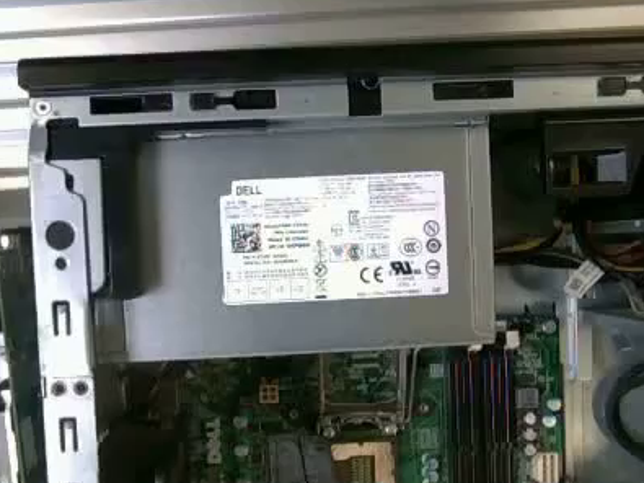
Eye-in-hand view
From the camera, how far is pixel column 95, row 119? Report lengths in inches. Looks like 8.1 in.
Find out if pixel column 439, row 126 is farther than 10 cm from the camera yes
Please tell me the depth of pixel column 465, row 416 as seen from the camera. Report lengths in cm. Roughly 37.2 cm.
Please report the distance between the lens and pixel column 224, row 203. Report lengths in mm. Estimated at 221 mm.
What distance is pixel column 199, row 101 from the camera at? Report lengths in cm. I'd say 21.0 cm.
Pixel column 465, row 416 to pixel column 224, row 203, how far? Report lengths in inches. About 8.7 in.
